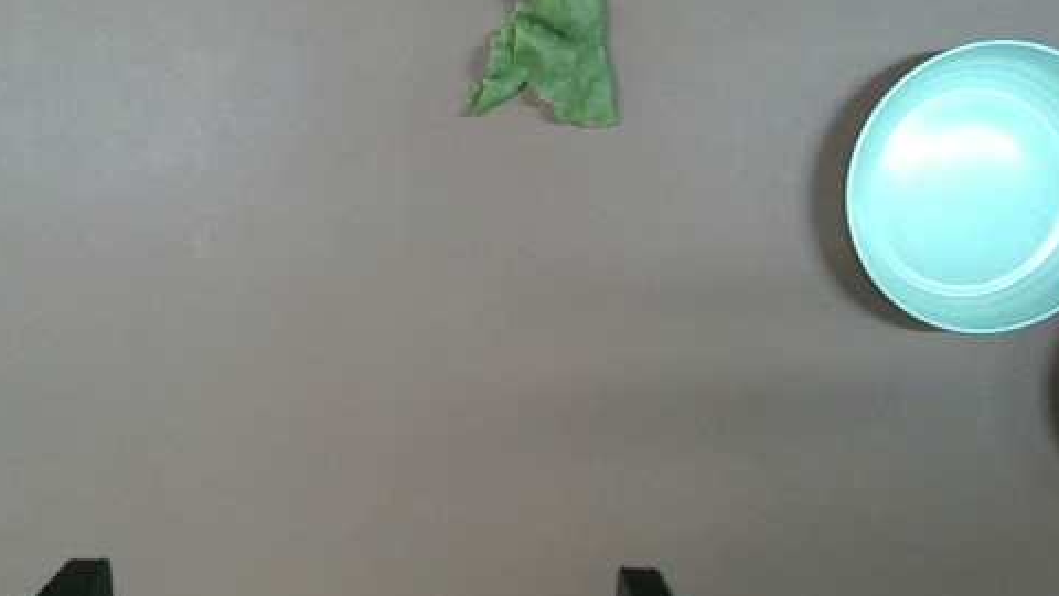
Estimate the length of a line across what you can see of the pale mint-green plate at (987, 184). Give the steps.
Real size: about 19.9 cm
Edge pixels: (980, 43), (980, 334)
Apparent size = 334 - 43 = 291 px
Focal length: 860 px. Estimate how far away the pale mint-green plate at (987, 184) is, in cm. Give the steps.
Depth = focal length * real size / apparent size = 860 * 19.9 / 291 = 58.8 cm
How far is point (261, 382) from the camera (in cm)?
61.8
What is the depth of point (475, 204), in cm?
60.4
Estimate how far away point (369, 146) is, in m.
0.599
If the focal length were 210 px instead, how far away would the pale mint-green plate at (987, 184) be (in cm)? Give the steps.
Depth = focal length * real size / apparent size = 210 * 19.9 / 291 = 14.4 cm
